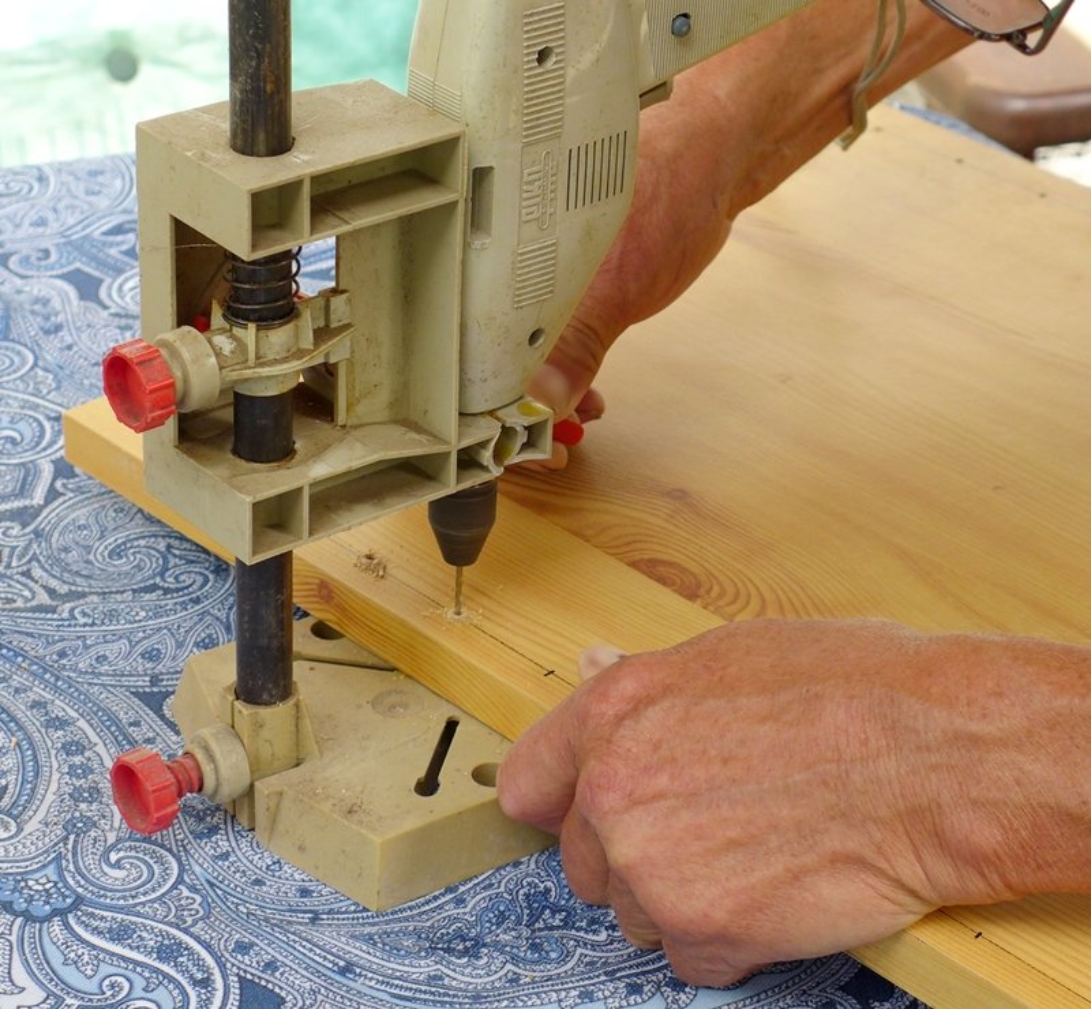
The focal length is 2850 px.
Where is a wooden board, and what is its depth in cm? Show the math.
Location: (413, 591)
Edge pixels: (70, 460), (713, 623)
Size in the image = sqrt((713 - 70)**2 + (623 - 460)**2) = 663 px
Physical size ~ 28.3 cm
Distance from the camera = focal length * physical size / size in the image = 2850 * 28.3 / 663 = 121.7 cm
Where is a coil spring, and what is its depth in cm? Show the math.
Location: (262, 288)
Edge pixels: (227, 318), (297, 257)
Size in the image = sqrt((297 - 227)**2 + (318 - 257)**2) = 93 px
Physical size ~ 3.2 cm
Distance from the camera = focal length * physical size / size in the image = 2850 * 3.2 / 93 = 98.1 cm
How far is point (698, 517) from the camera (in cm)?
129.8
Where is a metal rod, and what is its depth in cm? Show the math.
Location: (263, 630)
Edge pixels: (262, 704), (265, 561)
Size in the image = sqrt((265 - 262)**2 + (704 - 561)**2) = 143 px
Physical size ~ 5.4 cm
Distance from the camera = focal length * physical size / size in the image = 2850 * 5.4 / 143 = 107.6 cm
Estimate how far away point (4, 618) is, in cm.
122.5
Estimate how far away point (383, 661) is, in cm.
120.0
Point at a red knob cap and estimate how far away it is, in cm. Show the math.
Location: (138, 385)
Edge pixels: (123, 344), (153, 427)
Size in the image = sqrt((153 - 123)**2 + (427 - 344)**2) = 88 px
Physical size ~ 3.0 cm
Distance from the camera = focal length * physical size / size in the image = 2850 * 3.0 / 88 = 97.2 cm
